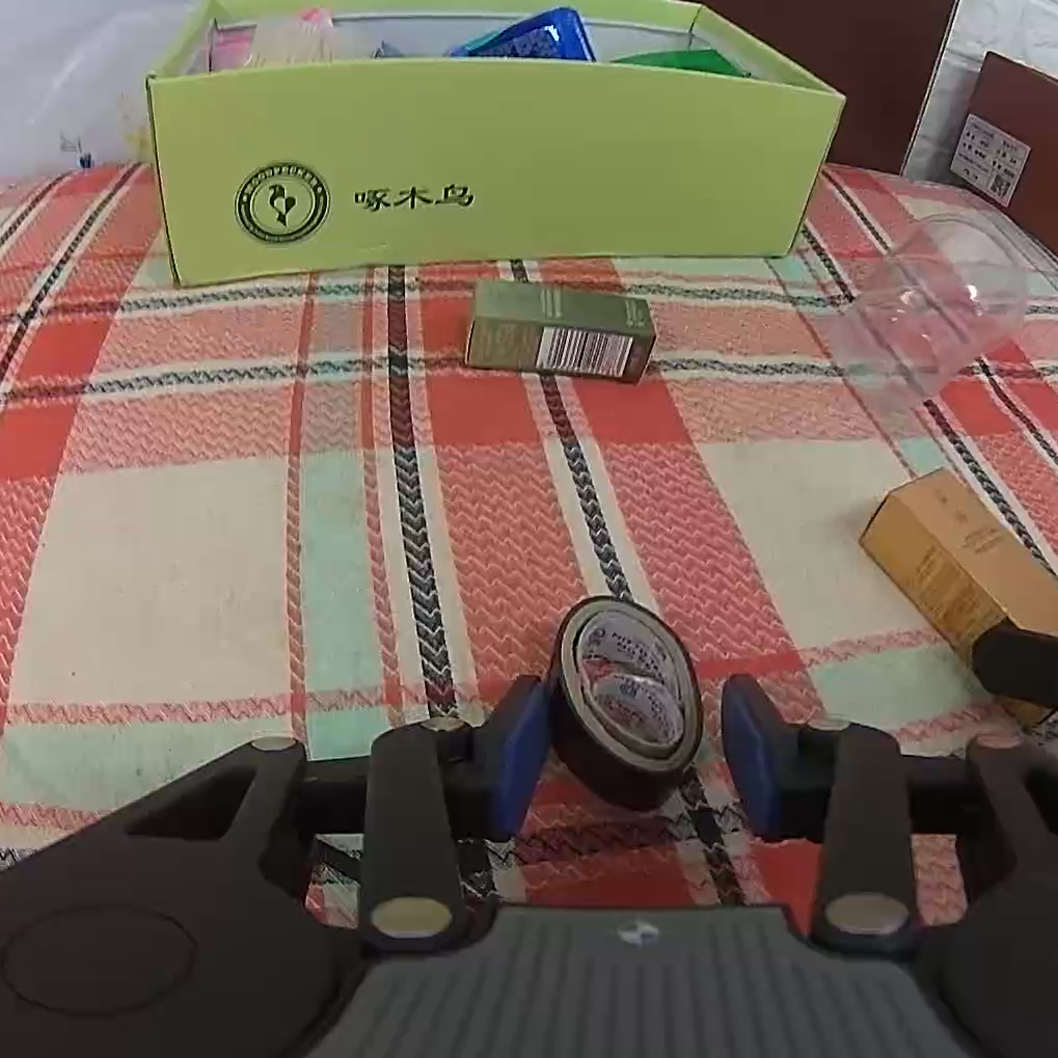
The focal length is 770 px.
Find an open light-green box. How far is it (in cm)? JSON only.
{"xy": [493, 165], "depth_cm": 27.0}
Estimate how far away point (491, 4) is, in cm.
34.5
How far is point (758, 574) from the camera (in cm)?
21.6
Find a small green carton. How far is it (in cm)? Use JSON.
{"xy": [559, 330], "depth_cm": 24.6}
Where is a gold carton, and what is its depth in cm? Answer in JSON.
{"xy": [948, 548], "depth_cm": 20.6}
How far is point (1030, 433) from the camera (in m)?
0.302
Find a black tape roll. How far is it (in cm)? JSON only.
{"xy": [627, 716], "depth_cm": 14.9}
